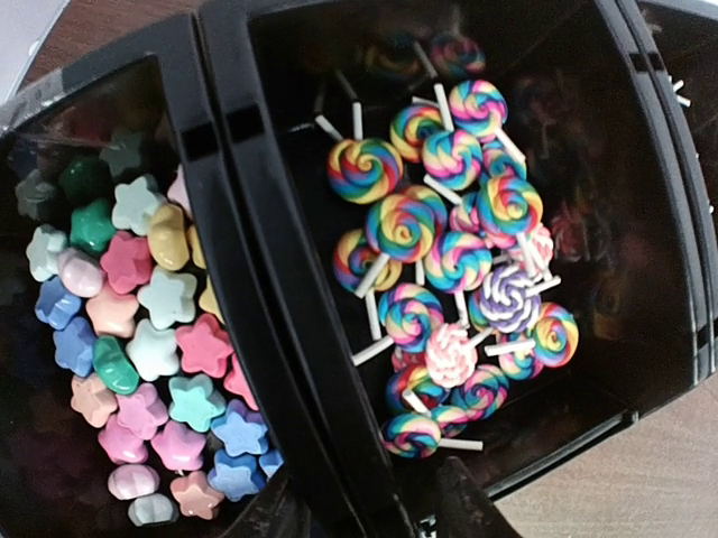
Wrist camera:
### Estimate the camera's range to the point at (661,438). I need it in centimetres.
I'd estimate 18.7 centimetres.

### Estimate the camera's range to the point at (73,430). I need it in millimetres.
Maybe 122 millimetres.

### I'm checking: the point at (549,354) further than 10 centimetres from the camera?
Yes.

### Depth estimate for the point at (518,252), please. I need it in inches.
It's about 5.7 inches away.

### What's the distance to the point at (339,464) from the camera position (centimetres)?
I'd estimate 7.2 centimetres.

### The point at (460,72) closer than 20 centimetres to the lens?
Yes.

